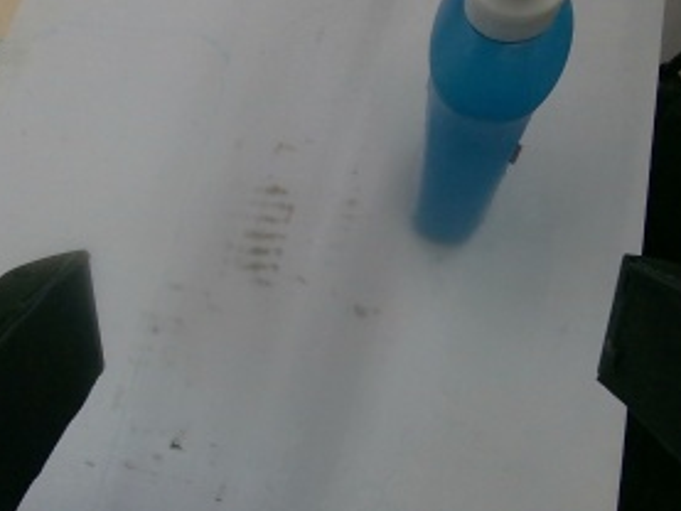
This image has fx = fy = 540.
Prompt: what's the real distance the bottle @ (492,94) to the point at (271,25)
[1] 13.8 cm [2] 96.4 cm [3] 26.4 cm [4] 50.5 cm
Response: 3

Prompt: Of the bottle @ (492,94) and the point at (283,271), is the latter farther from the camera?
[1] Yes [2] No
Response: 1

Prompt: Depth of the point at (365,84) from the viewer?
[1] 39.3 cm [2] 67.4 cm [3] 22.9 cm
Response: 1

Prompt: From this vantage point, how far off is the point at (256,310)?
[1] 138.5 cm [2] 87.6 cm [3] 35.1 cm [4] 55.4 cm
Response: 3

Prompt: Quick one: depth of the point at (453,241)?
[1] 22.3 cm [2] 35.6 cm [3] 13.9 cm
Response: 2

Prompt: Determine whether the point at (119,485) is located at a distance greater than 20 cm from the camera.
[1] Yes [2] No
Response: 1

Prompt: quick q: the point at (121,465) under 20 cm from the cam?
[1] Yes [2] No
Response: 2

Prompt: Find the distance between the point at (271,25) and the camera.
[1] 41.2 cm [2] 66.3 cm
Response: 1

